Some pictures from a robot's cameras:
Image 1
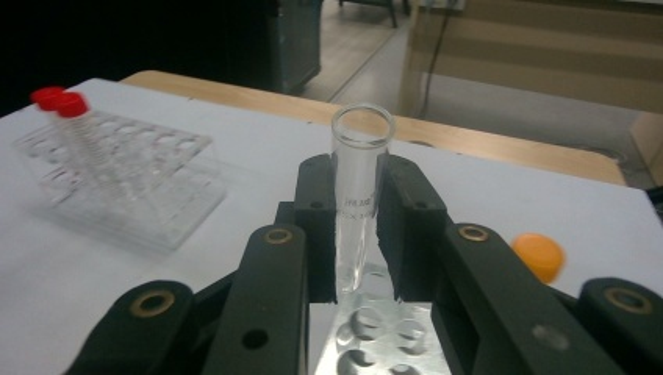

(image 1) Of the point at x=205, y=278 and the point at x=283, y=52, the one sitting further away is the point at x=283, y=52.
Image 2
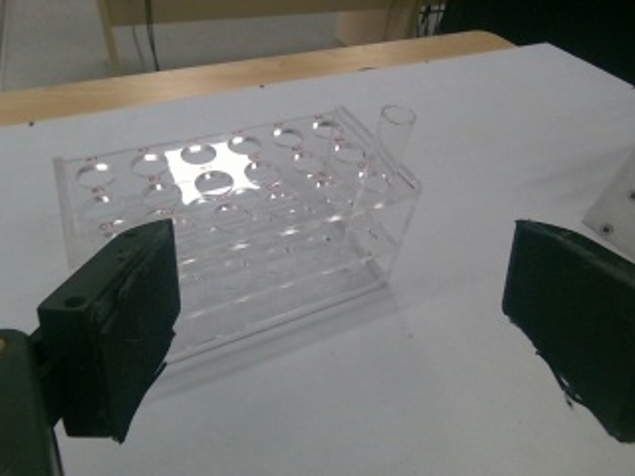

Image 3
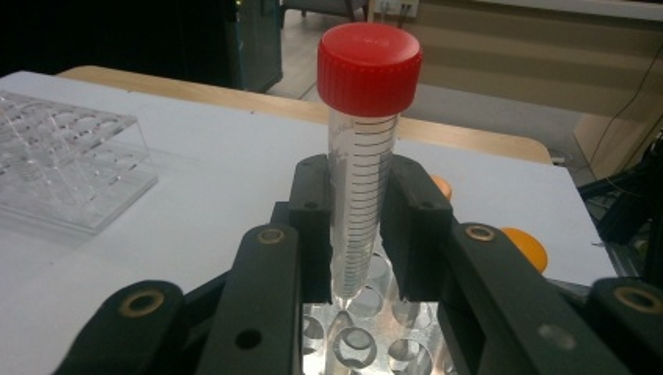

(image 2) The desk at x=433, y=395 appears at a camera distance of 21cm.
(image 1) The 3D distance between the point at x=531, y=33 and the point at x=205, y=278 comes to 144cm.
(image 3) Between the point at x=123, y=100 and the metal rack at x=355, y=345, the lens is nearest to the metal rack at x=355, y=345.
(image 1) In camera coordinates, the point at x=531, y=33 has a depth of 125cm.
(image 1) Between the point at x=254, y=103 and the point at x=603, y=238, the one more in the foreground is the point at x=603, y=238.
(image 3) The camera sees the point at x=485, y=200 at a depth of 34cm.
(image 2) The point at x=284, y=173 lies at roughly 20cm from the camera.
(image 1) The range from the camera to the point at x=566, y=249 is 31cm.
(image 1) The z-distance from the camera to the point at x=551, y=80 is 132cm.
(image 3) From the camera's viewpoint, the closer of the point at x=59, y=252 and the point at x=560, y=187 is the point at x=59, y=252.
